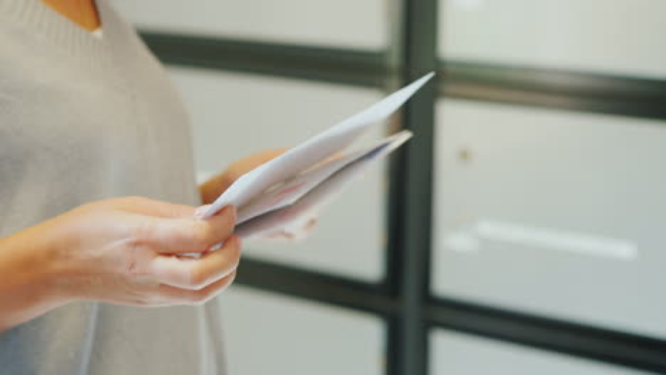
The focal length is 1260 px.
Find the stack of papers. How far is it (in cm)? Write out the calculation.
Pixel: (309, 172)
Opposite edges: (204, 218), (431, 75)
Apparent size = √((431 − 204)² + (218 − 75)²) = 268 px
Real size ≈ 20.0 cm
Depth = focal length × real size / apparent size = 1260 × 20.0 / 268 = 94.0 cm
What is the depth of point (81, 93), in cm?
99.2
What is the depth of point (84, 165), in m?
0.992
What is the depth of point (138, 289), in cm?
89.4
